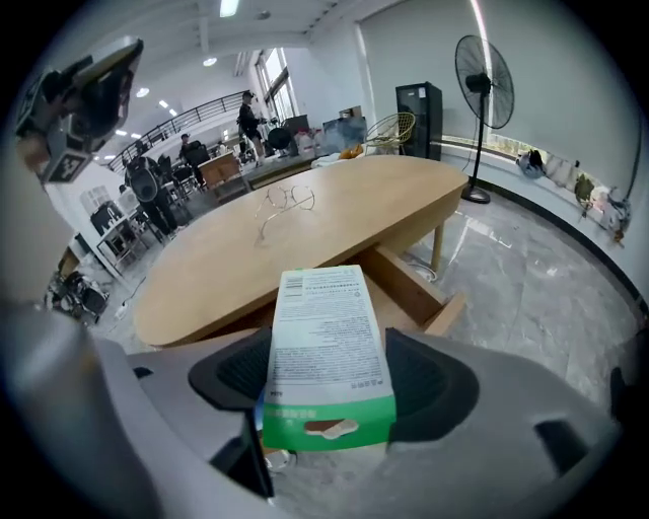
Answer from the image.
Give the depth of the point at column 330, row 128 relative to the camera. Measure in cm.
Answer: About 201.2 centimetres.
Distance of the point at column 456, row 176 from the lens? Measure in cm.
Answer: About 31.6 centimetres.
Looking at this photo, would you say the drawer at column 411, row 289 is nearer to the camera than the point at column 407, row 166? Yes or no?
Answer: Yes.
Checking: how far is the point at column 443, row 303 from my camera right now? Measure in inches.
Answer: About 6.1 inches.
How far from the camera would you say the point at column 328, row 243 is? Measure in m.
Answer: About 0.194 metres.
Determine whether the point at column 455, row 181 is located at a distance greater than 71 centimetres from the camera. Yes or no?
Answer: No.
